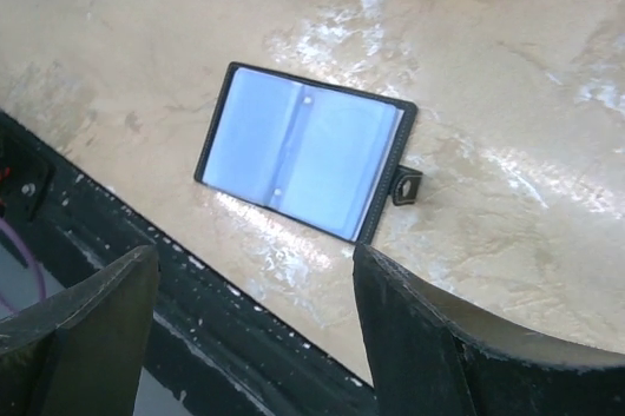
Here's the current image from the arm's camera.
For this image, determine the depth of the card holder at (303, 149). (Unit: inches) 13.4 in
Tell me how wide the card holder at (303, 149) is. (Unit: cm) 9.9 cm
